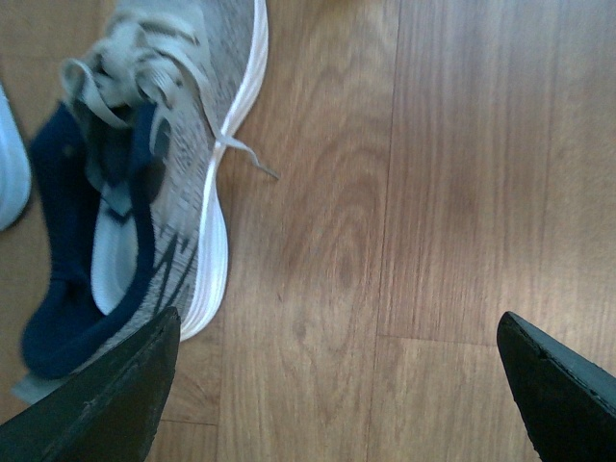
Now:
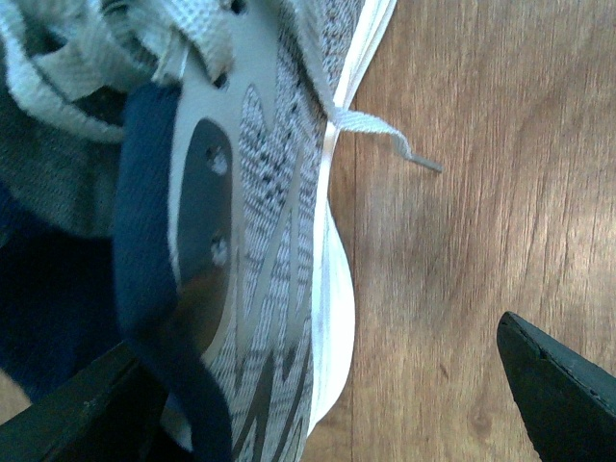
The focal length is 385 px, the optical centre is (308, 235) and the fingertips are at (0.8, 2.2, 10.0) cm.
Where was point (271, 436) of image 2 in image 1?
[172, 281]
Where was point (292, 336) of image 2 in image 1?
[187, 232]
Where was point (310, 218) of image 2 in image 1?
[202, 180]
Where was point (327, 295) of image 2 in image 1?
[210, 232]
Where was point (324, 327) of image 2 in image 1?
[206, 247]
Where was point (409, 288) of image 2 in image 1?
[260, 245]
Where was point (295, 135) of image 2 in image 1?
[197, 137]
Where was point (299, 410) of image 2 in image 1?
[188, 278]
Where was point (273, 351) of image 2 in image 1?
[177, 233]
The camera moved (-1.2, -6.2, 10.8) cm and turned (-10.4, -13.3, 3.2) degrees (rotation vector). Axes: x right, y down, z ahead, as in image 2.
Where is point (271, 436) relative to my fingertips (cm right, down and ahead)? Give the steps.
Match in image 1: (172, 281)
Lens distortion: small
Without the rotation = (172, 281) rotated by (10.4, 13.3, -3.2) degrees = (268, 215)
Parallax in y = 215 - 436 = -221 px
Pixels from centre = 215 - 235 = -20 px
Depth = (focal length * move down - pixels from centre * move ahead) / parallax = (385 * (-6.2) - (-20) * 10.8) / (-221) = (-2387 - (-216)) / (-221) = -2171 / (-221) = 9.8 cm
Right of the camera = (x - centre x) * depth / focal length = (271 - 308) * 9.8 / 385 = -0.9 cm
Down from the camera = (y - centre y) * depth / focal length = (436 - 235) * 9.8 / 385 = 5.1 cm
Offset = (right, down, depth) - fingertips = (-0.9, 5.1, 9.8) - (0.8, 2.2, 10.0) = (-1.7, 2.9, -0.2) cm
Is that point where the fingertips would close? no
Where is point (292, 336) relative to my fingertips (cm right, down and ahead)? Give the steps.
Match in image 1: (187, 232)
Lens distortion: small
Without the rotation = (187, 232) rotated by (10.4, 13.3, -3.2) degrees = (277, 167)
Parallax in y = 167 - 336 = -169 px
Pixels from centre = 167 - 235 = -68 px
Depth = (focal length * move down - pixels from centre * move ahead) / parallax = (385 * (-6.2) - (-68) * 10.8) / (-169) = (-2387 - (-734.4)) / (-169) = -1652.6 / (-169) = 9.8 cm
Right of the camera = (x - centre x) * depth / focal length = (292 - 308) * 9.8 / 385 = -0.4 cm
Down from the camera = (y - centre y) * depth / focal length = (336 - 235) * 9.8 / 385 = 2.6 cm
Offset = (right, down, depth) - fingertips = (-0.4, 2.6, 9.8) - (0.8, 2.2, 10.0) = (-1.2, 0.4, -0.2) cm
Is that point where the fingertips would close? yes
